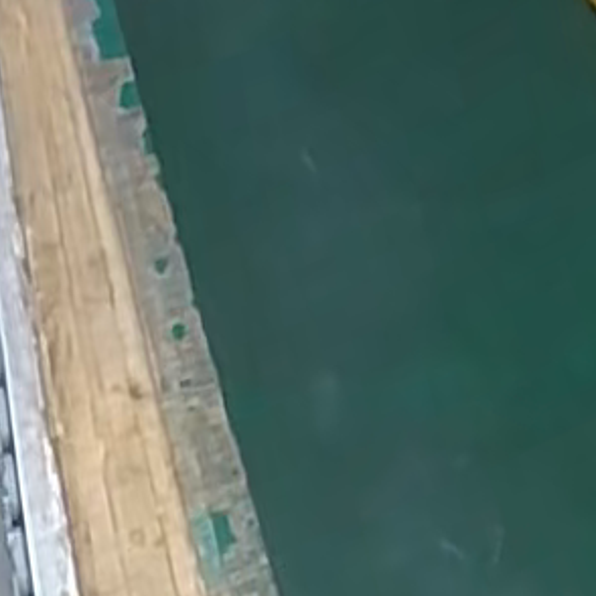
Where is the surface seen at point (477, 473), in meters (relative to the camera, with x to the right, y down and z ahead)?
(0.040, 0.039, 0.297)

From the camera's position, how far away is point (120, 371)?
304 mm

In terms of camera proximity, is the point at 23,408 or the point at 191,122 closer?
the point at 23,408

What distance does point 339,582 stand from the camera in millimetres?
272

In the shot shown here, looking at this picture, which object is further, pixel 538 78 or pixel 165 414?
pixel 538 78

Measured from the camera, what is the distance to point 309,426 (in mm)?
298

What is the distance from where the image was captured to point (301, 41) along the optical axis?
15.43 inches

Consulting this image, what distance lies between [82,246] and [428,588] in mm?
121

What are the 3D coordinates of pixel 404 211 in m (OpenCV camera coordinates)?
(0.029, -0.023, 0.352)

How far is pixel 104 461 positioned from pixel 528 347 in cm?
10.9

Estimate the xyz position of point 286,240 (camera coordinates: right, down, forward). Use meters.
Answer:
(-0.003, -0.015, 0.336)

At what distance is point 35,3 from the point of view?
15.54 inches

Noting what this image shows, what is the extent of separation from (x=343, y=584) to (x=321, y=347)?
64 millimetres

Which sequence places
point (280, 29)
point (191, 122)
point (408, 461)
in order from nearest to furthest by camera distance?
point (408, 461), point (191, 122), point (280, 29)

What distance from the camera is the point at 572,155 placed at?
0.373 metres

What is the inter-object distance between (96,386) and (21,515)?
0.108ft

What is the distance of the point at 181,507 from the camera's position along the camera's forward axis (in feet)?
0.923

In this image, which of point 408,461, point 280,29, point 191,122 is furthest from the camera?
point 280,29

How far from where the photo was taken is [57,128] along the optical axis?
35.6 centimetres

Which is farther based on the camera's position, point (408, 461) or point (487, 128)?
point (487, 128)

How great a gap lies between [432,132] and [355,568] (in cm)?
14.5

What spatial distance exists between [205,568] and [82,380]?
5.6cm

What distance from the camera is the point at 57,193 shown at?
340 mm
